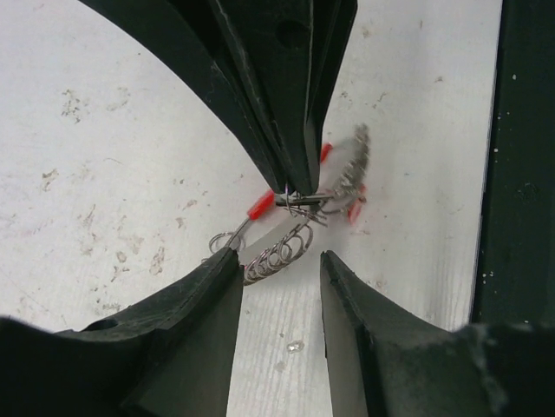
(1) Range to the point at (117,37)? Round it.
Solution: 35 centimetres.
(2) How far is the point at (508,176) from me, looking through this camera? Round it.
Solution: 25 centimetres.
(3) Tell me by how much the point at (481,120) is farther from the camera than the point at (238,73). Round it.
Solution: 15 centimetres.
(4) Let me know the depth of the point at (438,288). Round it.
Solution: 24 centimetres.
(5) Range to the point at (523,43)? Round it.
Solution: 27 centimetres.
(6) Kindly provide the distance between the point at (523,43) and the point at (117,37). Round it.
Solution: 34 centimetres.
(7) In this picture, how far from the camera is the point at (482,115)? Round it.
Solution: 26 centimetres.
